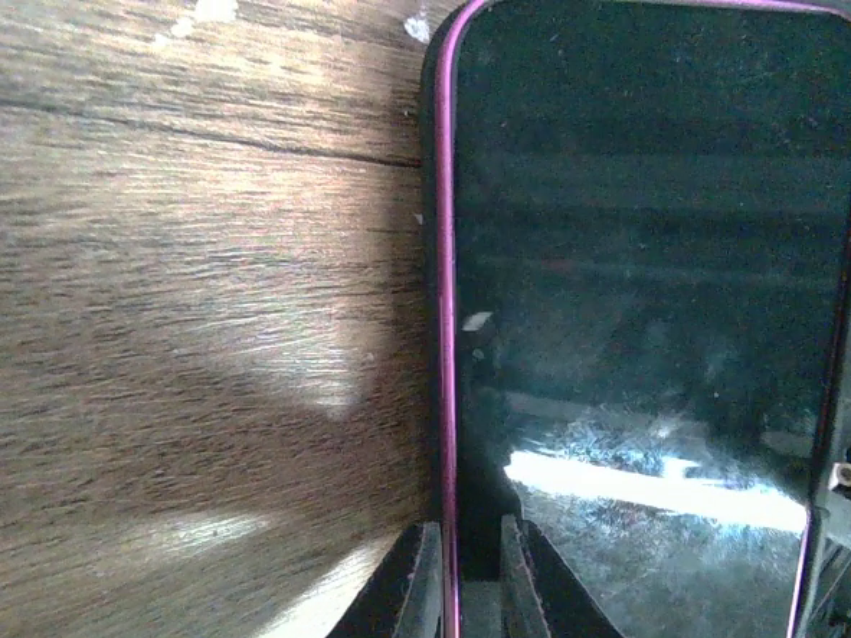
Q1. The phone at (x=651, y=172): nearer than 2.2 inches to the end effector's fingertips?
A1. No

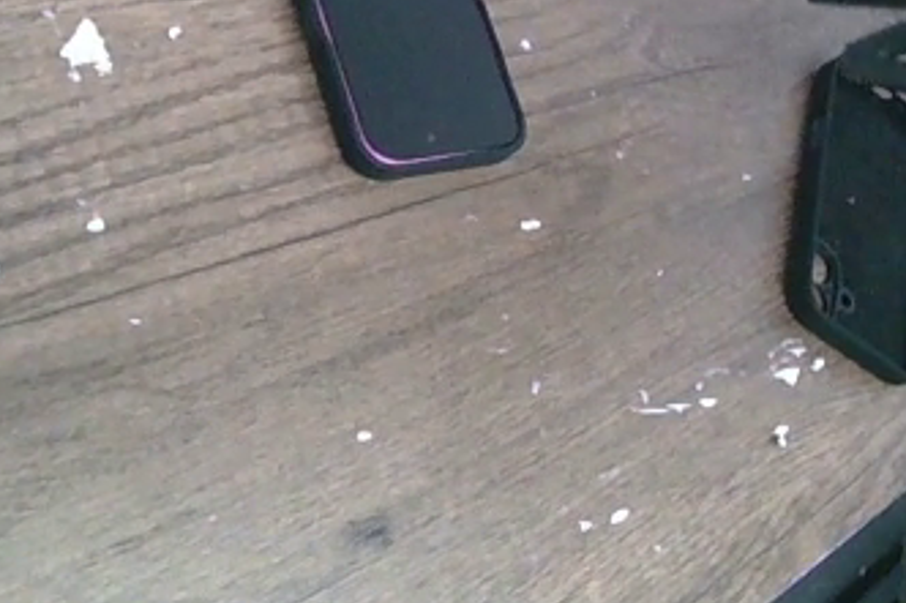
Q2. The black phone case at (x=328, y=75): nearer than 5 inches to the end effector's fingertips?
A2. No

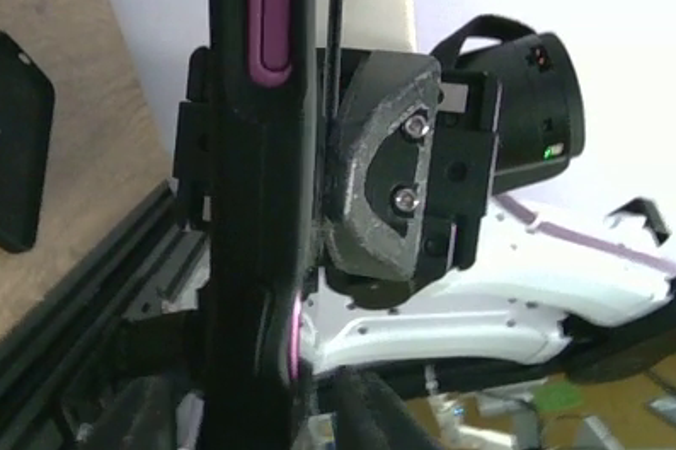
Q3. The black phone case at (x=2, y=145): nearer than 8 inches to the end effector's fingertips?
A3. No

